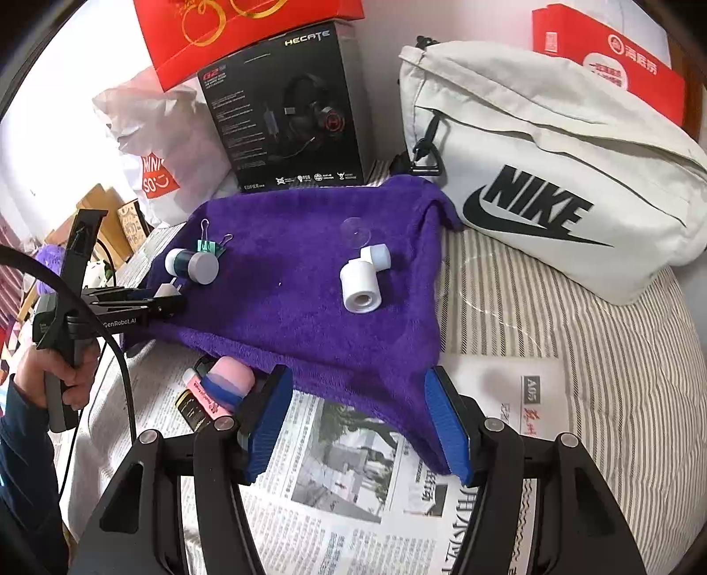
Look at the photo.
Q1. Could you estimate how far the surface at [506, 153] is from the camera (cm)? Roughly is fine.
A1. The range from the camera to the surface at [506, 153] is 18cm.

Q2. Am I right that the surface at [532, 311] is closer to the camera than the surface at [176, 314], or not? Reply YES or NO.
A2. YES

Q3. Is the distance from the camera to the surface at [407, 218] smaller than the distance from the camera to the surface at [375, 506]? Reply YES or NO.
A3. NO

Q4. Is the surface at [579, 263] less than 9.2cm from the camera? Reply YES or NO.
A4. NO

Q5. How long would a straight line from the surface at [375, 506] to the surface at [407, 218] be (cm)? Roughly is fine.
A5. distance from the surface at [375, 506] to the surface at [407, 218] is roughly 25cm

Q6. Depth to the surface at [539, 338], please. Use cm. Roughly is fine.
A6. The distance from the camera to the surface at [539, 338] is 18cm.

